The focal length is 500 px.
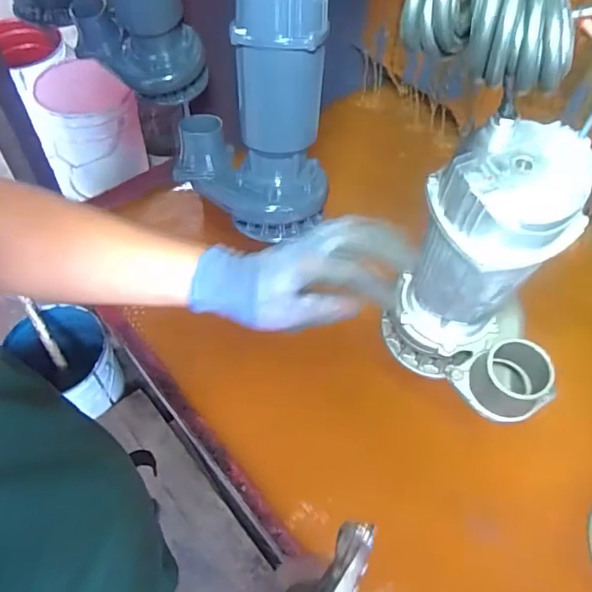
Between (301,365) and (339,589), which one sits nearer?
(339,589)

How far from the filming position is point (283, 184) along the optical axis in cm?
79.5

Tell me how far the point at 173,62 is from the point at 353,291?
766 mm

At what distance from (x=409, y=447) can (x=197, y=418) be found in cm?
49.8

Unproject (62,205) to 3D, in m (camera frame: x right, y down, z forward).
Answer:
(-0.209, -0.081, 0.442)

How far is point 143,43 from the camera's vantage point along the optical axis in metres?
0.944

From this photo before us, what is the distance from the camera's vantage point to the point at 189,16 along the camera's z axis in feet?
3.304

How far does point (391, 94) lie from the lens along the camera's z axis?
1.742m

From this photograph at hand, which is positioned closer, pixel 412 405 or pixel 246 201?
pixel 246 201

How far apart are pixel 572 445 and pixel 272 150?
35.39 inches

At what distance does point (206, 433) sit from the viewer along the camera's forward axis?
3.631ft

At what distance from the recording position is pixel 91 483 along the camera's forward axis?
37.6cm

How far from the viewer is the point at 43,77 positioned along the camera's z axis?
1.440 metres

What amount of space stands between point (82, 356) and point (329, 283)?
1268mm

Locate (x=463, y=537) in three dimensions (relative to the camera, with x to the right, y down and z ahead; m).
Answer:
(0.336, 0.484, 1.044)

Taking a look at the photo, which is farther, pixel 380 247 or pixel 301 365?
pixel 301 365

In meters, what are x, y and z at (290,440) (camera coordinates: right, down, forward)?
(-0.015, 0.364, 1.284)

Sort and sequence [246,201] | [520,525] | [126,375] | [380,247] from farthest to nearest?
[126,375] > [520,525] > [246,201] > [380,247]

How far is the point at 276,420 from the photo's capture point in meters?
1.321

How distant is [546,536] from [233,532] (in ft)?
2.665

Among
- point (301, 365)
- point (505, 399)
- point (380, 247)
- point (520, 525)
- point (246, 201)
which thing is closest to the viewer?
point (380, 247)

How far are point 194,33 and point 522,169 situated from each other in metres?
0.814

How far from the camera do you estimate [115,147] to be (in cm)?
150.2
